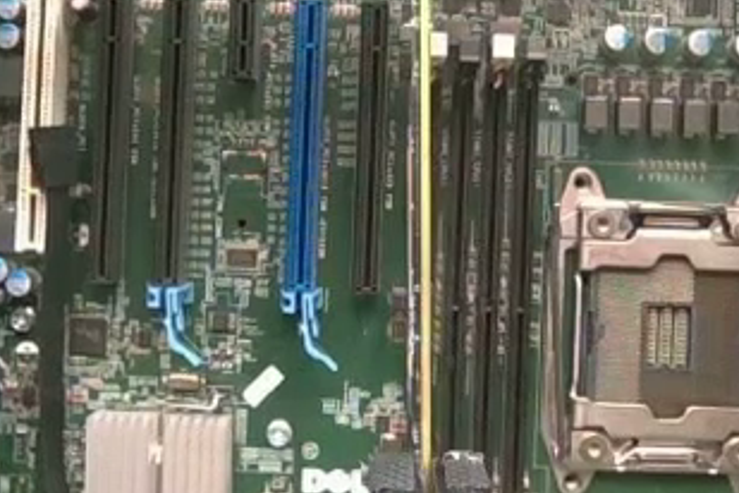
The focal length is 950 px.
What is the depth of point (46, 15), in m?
0.283
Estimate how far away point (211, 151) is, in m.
0.298
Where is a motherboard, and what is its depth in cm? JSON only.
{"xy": [235, 309], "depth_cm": 29.7}
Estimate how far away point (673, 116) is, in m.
0.293
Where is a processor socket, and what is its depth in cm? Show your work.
Position in the image: (663, 333)
Endpoints: (663, 472), (671, 204)
Size in the image = √((671 − 663)² + (472 − 204)²) = 268 px
True size ≈ 8.3 cm
Distance = focal length × true size ÷ size in the image = 950 × 8.3 ÷ 268 = 29.4 cm
